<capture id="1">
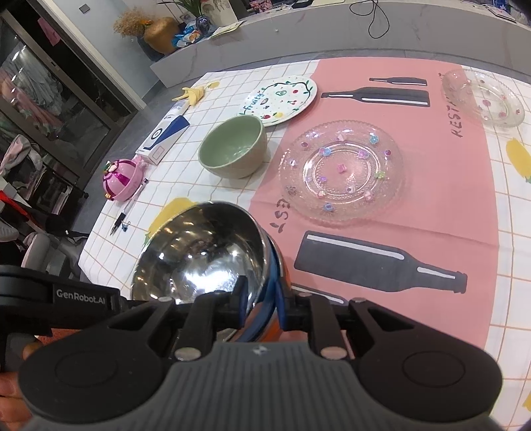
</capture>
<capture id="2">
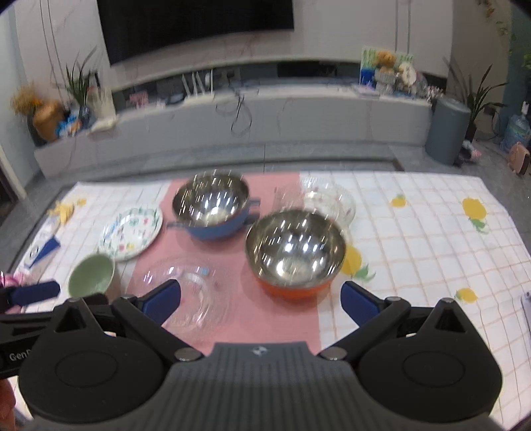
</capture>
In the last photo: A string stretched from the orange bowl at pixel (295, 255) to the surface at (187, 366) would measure 0.289 metres.
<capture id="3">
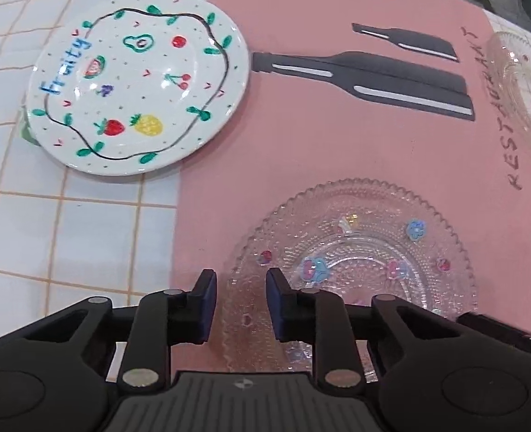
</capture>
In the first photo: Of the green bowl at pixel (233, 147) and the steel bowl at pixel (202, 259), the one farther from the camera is the green bowl.
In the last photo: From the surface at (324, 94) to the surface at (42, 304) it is 0.216 metres.
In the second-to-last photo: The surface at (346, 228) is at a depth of 0.407 metres.
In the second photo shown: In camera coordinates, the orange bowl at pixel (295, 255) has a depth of 0.331 metres.
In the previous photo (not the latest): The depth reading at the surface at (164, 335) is 0.064 metres.
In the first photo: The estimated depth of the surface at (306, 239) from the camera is 0.260 metres.
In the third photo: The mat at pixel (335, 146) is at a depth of 0.205 metres.
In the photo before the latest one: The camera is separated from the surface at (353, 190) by 0.479 metres.
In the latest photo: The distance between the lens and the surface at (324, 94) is 0.214 metres.
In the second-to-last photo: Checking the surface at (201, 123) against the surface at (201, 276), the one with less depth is the surface at (201, 276).
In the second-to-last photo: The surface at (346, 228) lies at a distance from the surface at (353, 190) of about 0.113 metres.
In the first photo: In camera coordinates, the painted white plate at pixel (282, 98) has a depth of 0.394 metres.
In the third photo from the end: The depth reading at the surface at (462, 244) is 0.181 metres.
